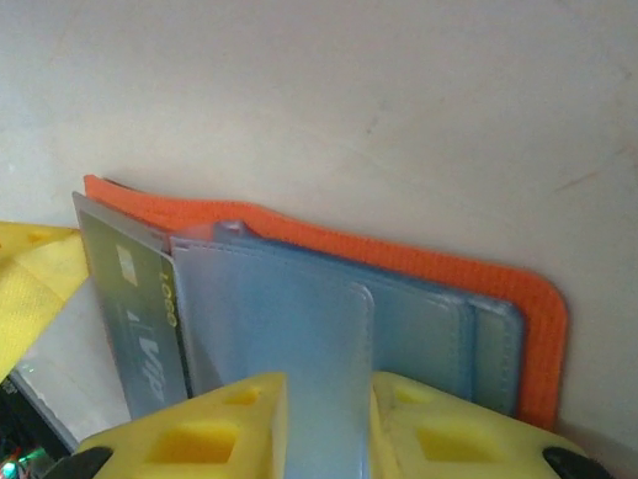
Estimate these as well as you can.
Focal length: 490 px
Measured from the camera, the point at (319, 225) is 10.2 centimeters away.
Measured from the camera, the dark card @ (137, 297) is 13.9 centimeters away.
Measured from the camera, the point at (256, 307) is 11.0 centimeters away.
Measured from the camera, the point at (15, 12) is 16.4 centimeters away.
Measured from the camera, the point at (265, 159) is 10.7 centimeters away.
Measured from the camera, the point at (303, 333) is 10.4 centimeters away.
